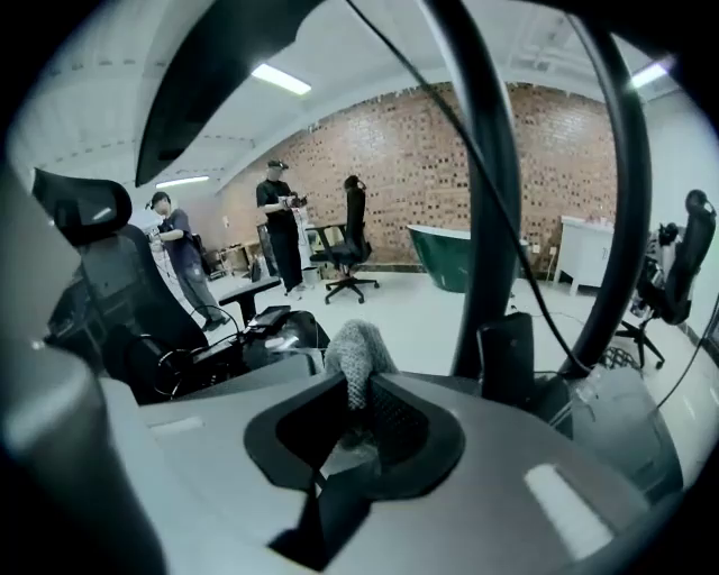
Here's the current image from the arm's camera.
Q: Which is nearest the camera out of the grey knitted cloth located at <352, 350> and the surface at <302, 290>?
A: The grey knitted cloth located at <352, 350> is closest.
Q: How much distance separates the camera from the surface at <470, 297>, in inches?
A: It's 6.7 in away.
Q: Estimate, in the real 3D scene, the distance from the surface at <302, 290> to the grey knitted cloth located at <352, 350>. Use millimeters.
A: Approximately 2369 mm.
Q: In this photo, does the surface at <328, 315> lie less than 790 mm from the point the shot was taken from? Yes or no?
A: no
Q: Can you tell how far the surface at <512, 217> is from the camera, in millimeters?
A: Close to 108 mm.
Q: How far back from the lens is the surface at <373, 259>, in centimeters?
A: The surface at <373, 259> sits about 258.9 cm away.
